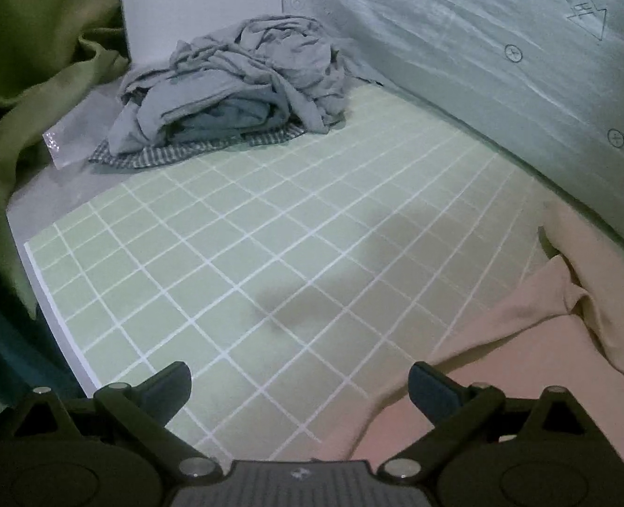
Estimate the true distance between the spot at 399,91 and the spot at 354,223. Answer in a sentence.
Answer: That's roughly 423 millimeters.
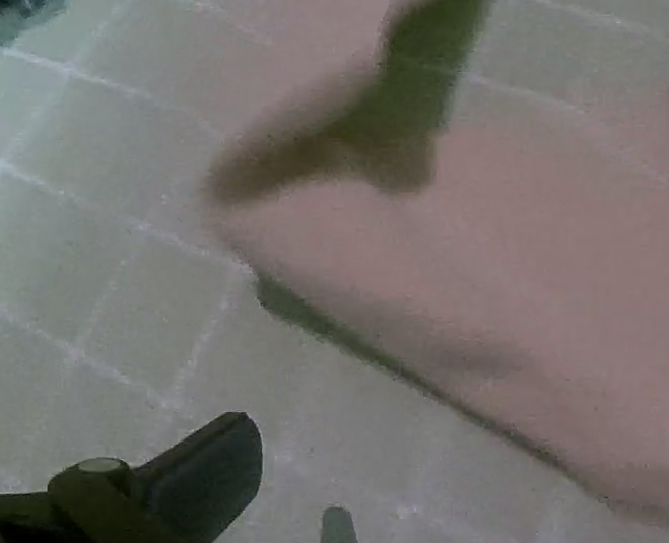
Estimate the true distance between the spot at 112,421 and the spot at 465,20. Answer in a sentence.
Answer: That's roughly 186 millimeters.
